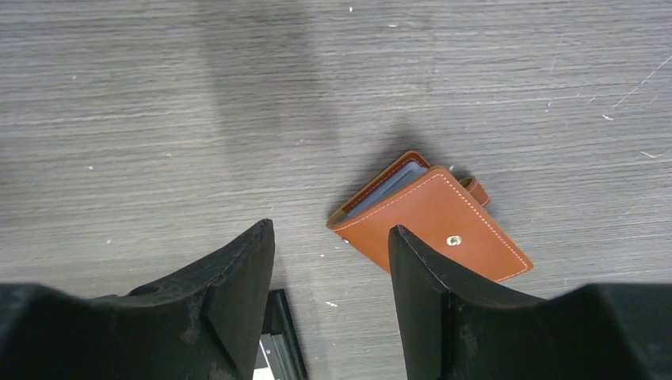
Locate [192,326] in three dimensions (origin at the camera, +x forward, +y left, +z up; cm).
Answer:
(6.5, 2.8, -2.6)

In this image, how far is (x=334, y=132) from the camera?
192 mm

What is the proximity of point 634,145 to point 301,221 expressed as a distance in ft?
0.712

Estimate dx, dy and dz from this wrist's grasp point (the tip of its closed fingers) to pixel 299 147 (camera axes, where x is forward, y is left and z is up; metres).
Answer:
(0.045, 0.019, 0.042)

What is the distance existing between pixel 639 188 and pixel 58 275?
399 mm

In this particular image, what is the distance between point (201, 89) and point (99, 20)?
0.050 m

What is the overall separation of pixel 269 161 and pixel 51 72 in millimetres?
111

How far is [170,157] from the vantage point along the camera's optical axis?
190 mm

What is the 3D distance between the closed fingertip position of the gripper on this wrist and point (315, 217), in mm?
73

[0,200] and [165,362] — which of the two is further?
[0,200]

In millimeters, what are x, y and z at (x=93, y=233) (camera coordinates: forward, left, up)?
(212, 153, -27)

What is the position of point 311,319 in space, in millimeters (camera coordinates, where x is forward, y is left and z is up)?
(272, 22, -102)

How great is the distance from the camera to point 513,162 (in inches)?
8.40

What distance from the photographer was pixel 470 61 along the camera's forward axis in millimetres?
178

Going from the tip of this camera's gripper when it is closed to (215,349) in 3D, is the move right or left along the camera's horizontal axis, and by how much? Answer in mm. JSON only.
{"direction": "left", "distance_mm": 25}

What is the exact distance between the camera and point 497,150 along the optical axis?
0.682 feet

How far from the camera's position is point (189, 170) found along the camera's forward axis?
195mm

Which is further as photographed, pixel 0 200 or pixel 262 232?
pixel 0 200

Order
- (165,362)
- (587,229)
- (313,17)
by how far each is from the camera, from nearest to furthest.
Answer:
(165,362), (313,17), (587,229)

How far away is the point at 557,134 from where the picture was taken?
8.11 inches

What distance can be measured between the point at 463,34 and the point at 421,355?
5.97 inches

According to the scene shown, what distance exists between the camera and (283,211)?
0.710 feet

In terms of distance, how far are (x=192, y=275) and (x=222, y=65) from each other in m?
0.118

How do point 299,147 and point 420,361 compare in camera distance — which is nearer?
point 420,361

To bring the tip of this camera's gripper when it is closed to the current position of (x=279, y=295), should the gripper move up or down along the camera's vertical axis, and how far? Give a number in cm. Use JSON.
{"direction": "down", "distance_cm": 5.9}

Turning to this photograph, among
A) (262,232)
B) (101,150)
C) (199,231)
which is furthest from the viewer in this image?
(199,231)

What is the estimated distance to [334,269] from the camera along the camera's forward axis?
9.71 inches
